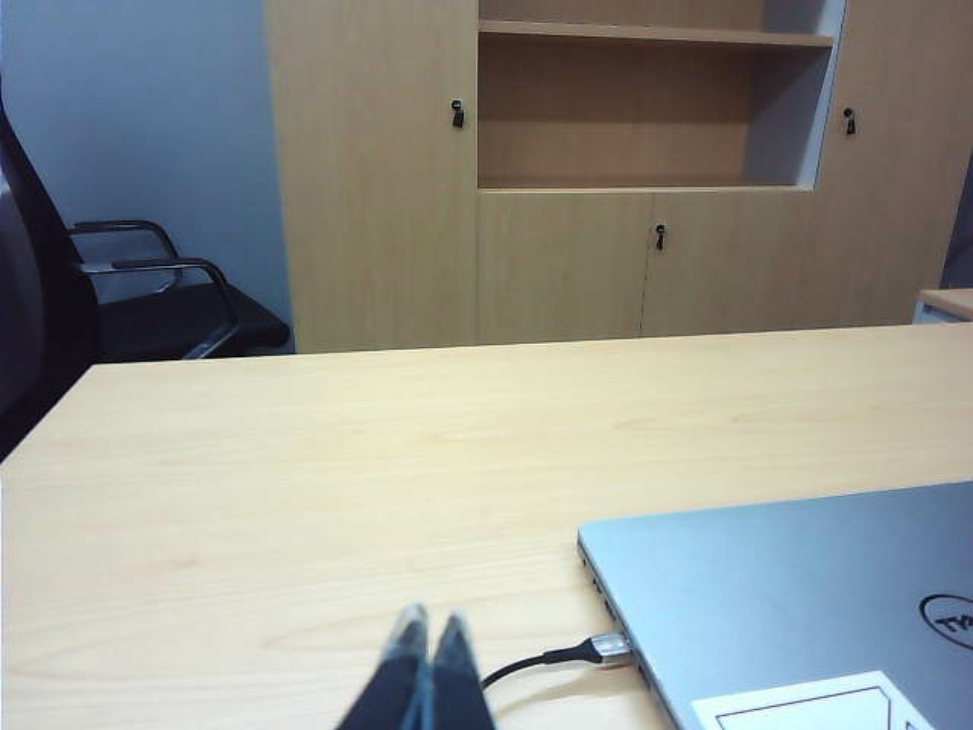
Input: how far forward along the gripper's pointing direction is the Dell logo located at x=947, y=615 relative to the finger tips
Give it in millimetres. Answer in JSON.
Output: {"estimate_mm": 175}
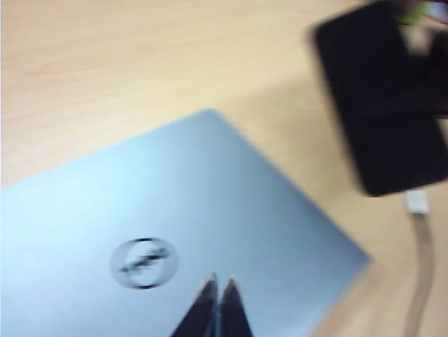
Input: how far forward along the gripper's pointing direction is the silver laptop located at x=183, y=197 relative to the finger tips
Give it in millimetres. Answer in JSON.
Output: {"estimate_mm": 187}
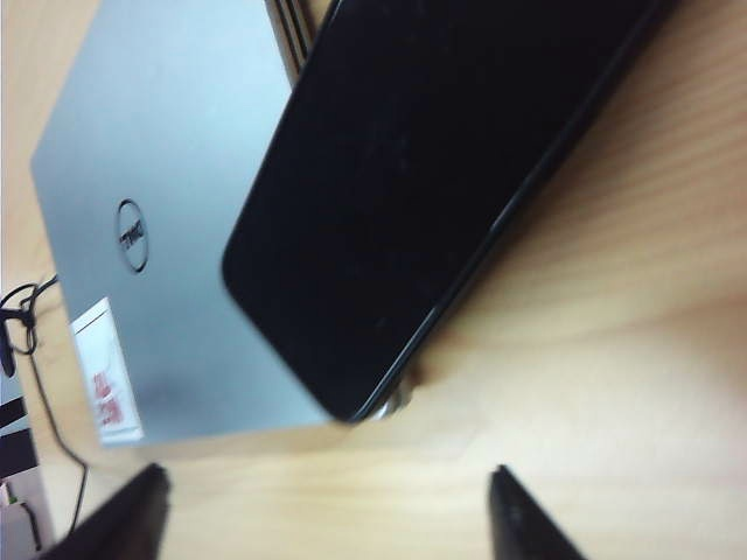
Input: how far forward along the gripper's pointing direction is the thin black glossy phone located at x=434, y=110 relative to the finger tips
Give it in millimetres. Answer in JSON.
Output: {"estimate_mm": 77}
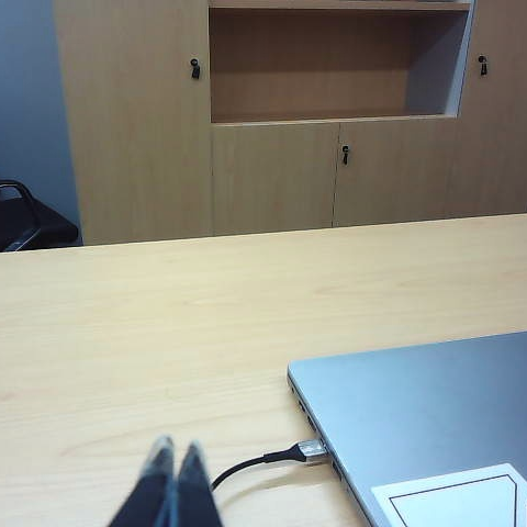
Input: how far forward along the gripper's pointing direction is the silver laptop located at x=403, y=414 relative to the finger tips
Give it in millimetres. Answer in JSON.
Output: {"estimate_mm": 187}
